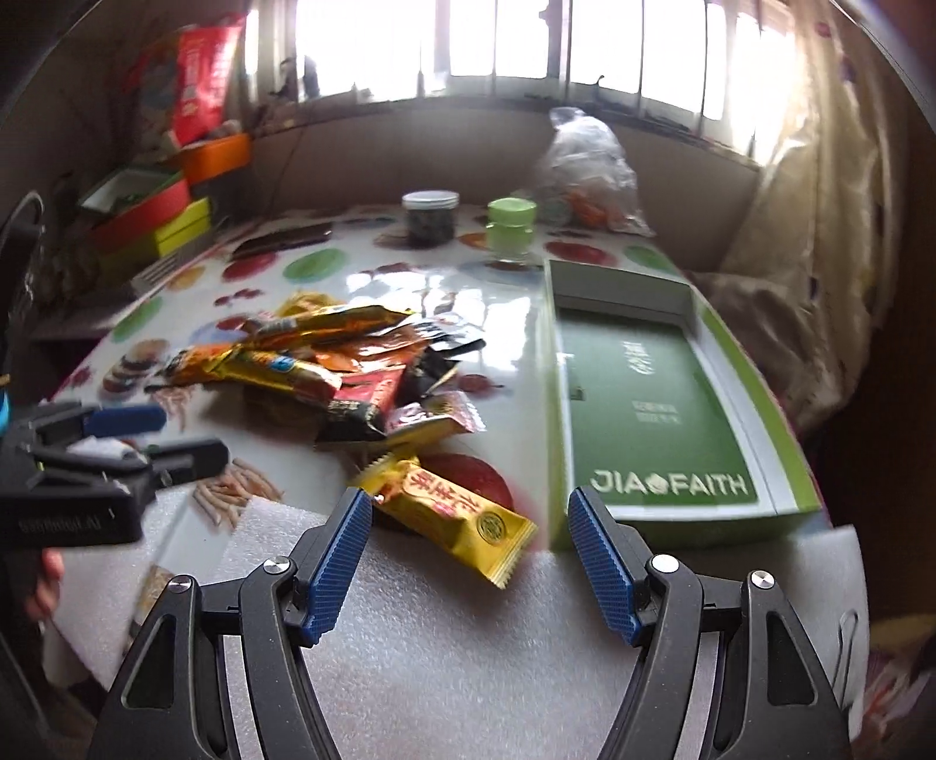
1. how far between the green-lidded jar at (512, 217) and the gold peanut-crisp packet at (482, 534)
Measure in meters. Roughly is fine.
About 0.34 m.
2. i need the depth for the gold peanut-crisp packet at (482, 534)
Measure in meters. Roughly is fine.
0.13 m, roughly.
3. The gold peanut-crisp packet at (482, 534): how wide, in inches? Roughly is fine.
The gold peanut-crisp packet at (482, 534): about 1 in.
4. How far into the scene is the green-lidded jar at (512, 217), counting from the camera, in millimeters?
Roughly 355 mm.
